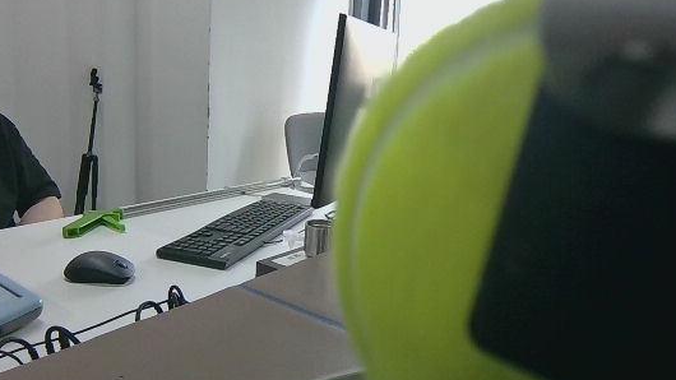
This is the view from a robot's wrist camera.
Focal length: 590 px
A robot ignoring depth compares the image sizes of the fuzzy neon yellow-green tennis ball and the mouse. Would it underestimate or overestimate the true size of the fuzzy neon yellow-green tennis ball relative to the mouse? Overestimate.
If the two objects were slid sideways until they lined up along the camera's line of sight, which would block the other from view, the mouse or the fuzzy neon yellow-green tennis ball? The fuzzy neon yellow-green tennis ball.
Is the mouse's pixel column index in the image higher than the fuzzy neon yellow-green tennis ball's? No.
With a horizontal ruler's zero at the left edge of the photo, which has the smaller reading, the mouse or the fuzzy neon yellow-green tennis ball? The mouse.
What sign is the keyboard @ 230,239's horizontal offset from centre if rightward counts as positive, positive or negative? Negative.
